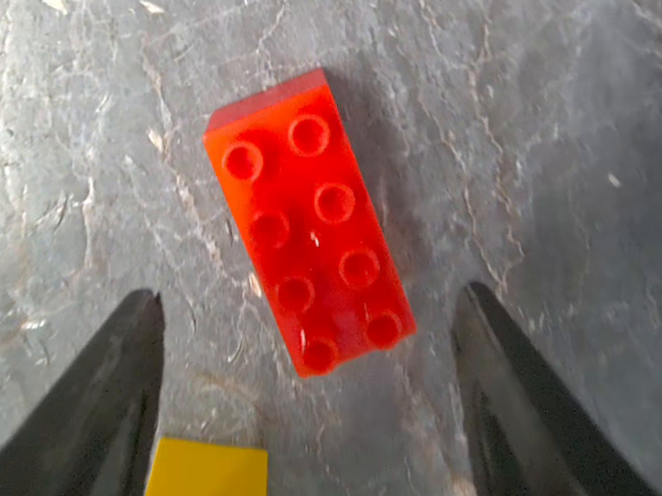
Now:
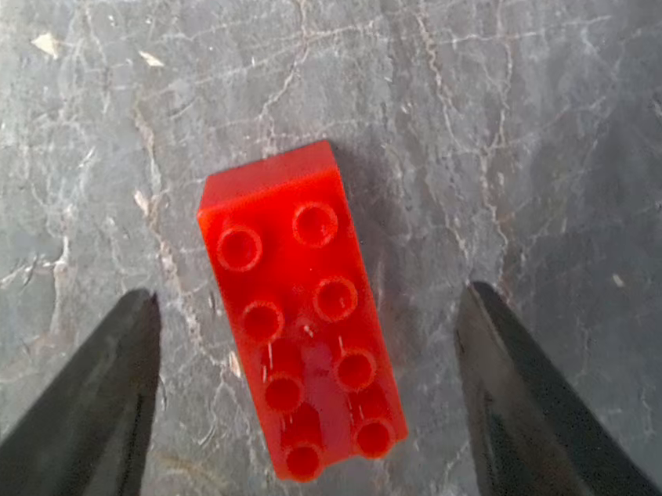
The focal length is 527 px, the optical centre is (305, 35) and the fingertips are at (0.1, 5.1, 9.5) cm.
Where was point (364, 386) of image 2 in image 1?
[369, 283]
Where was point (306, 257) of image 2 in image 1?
[304, 166]
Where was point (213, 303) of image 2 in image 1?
[229, 229]
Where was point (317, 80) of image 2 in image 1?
[307, 13]
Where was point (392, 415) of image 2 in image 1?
[400, 310]
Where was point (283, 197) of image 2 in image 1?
[280, 114]
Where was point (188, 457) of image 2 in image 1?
[220, 373]
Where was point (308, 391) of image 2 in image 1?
[317, 291]
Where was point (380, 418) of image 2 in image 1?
[387, 312]
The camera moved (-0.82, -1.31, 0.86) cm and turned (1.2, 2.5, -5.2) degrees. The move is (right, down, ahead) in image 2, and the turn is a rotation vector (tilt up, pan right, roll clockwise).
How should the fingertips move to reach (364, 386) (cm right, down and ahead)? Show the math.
Same point in image 1: (369, 283)
Lens distortion: small
Corrected for the turn = (369, 283) rotated by (-1.2, -2.5, 5.2) degrees = (323, 300)
Parallax in y = 300 − 386 = -86 px
Pixels from centre = 300 − 35 = 265 px
Depth = (focal length × move down − pixels from centre × move ahead) ÷ parallax = (527 × (-1.31) − 265 × 0.86) ÷ (-86) = (-690.37 − 227.9) ÷ (-86) = -918.27 ÷ (-86) = 10.7 cm
Right of the camera ≈ 1.2 cm
Down from the camera ≈ 6.7 cm
Offset = (right, down, depth) − fingertips = (1.2, 6.7, 10.7) − (0.1, 5.1, 9.5) = (1.1, 1.6, 1.2) cm
Between the fingers? no
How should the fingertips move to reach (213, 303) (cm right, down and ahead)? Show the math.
Same point in image 1: (229, 229)
Lens distortion: small
Corrected for the turn = (229, 229) rotated by (-1.2, -2.5, 5.2) degrees = (187, 234)
Parallax in y = 234 − 303 = -69 px
Pixels from centre = 234 − 35 = 199 px
Depth = (focal length × move down − pixels from centre × move ahead) ÷ parallax = (527 × (-1.31) − 199 × 0.86) ÷ (-69) = (-690.37 − 171.14) ÷ (-69) = -861.51 ÷ (-69) = 12.5 cm
Right of the camera ≈ -2.2 cm
Down from the camera ≈ 5.9 cm
Offset = (right, down, depth) − fingertips = (-2.2, 5.9, 12.5) − (0.1, 5.1, 9.5) = (-2.3, 0.8, 3.0) cm
Between the fingers? no
